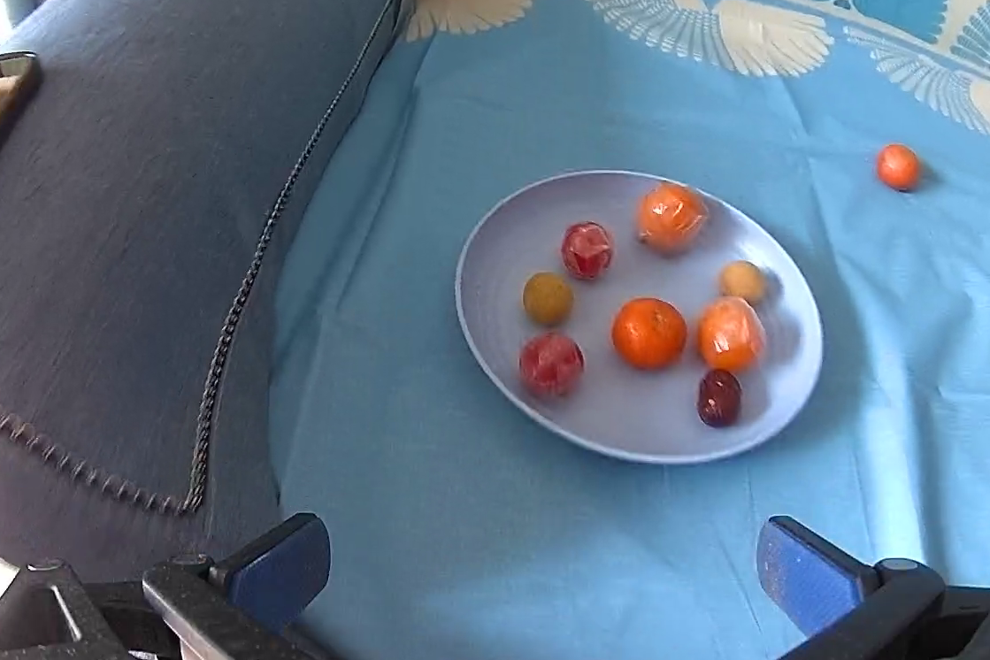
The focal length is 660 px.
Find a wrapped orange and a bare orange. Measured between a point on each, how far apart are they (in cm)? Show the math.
Wrapped orange: pixel (672, 218), depth ≈ 37.3 cm
Bare orange: pixel (648, 333), depth ≈ 32.5 cm
Offset across the image ≈ 7.3 cm
Depth offset = 37.3 - 32.5 = 4.8 cm
Total distance = √(offset across the image² + depth offset²) = √(7.3² + 4.8²) = 8.7 cm
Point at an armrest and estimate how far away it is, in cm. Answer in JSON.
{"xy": [152, 195], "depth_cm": 22.3}
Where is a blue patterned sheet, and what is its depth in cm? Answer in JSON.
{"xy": [567, 550], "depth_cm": 28.4}
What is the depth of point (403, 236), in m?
0.37
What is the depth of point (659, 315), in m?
0.33
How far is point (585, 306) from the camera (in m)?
0.36
